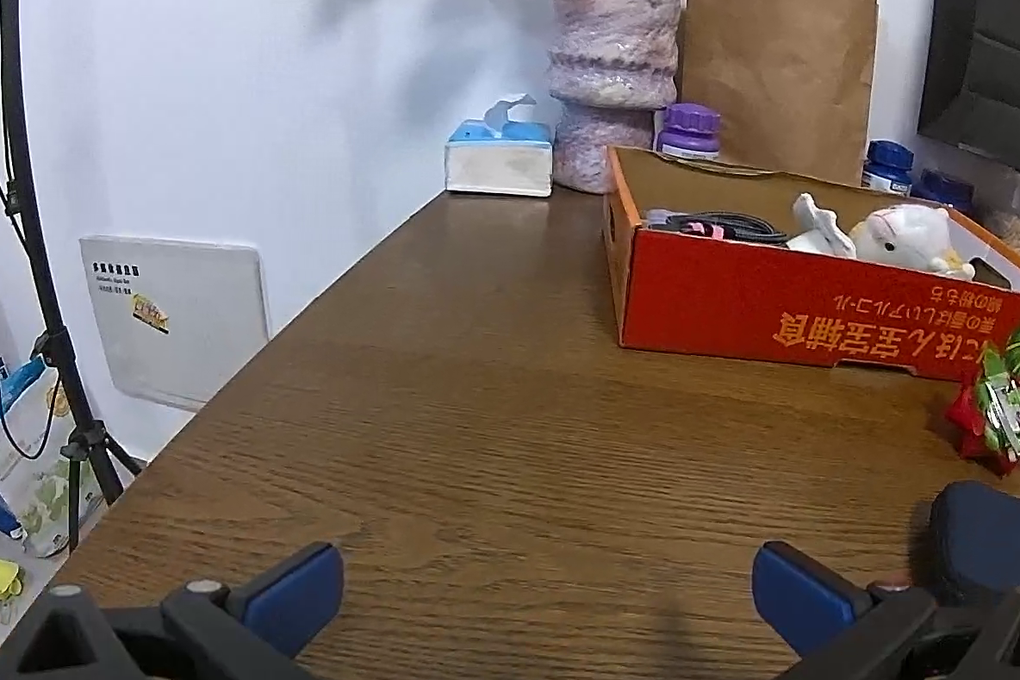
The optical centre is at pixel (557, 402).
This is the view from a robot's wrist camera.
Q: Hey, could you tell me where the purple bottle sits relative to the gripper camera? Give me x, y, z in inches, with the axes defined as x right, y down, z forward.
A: [5.3, -9.7, 22.4]
